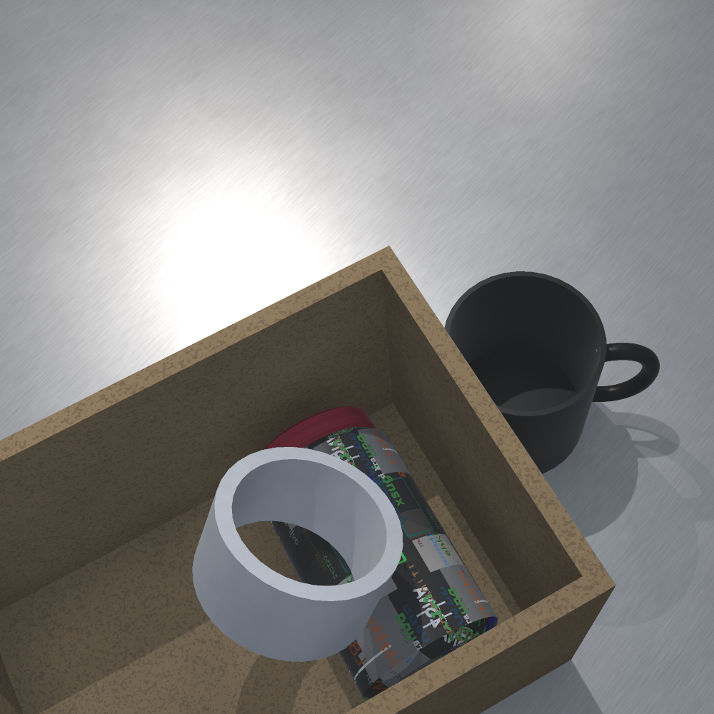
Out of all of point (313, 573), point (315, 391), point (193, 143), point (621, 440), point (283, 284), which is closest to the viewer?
point (313, 573)

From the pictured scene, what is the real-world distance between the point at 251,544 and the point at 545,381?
0.212 m

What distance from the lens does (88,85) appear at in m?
0.830

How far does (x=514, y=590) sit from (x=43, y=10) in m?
0.588

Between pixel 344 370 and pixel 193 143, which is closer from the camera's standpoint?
pixel 344 370

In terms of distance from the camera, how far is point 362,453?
1.953 feet

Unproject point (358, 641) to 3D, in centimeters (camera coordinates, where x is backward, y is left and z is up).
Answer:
(-55.9, -0.1, -14.7)

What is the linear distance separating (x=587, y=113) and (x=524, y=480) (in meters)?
0.390

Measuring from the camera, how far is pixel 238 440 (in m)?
0.623

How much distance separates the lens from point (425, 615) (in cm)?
55.0

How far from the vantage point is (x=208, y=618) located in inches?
25.19

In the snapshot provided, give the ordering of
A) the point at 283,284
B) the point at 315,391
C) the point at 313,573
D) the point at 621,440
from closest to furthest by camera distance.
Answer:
the point at 313,573
the point at 315,391
the point at 621,440
the point at 283,284

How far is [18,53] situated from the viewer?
0.848 meters

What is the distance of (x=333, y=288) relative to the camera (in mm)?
541

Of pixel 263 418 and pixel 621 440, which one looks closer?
pixel 263 418

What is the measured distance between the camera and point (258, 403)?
23.51 inches

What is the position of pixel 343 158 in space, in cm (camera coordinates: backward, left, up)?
(-78.4, 1.0, 14.4)

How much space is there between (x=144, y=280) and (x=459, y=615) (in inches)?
13.21

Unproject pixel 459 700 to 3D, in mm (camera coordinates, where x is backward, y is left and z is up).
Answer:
(-517, -49, -164)

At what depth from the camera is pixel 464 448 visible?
0.564 metres

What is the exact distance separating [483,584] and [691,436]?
162 mm

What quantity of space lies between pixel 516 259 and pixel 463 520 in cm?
19.0
